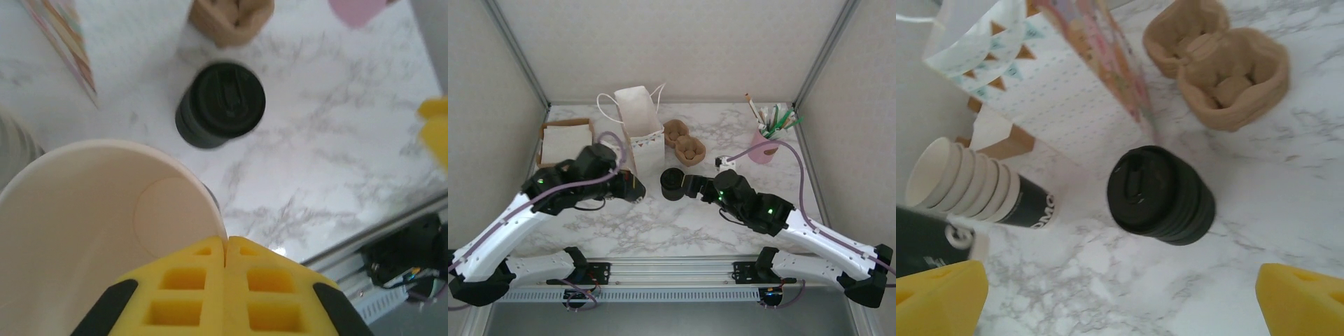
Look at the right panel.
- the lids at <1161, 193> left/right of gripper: right
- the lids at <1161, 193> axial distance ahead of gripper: 14.2 cm
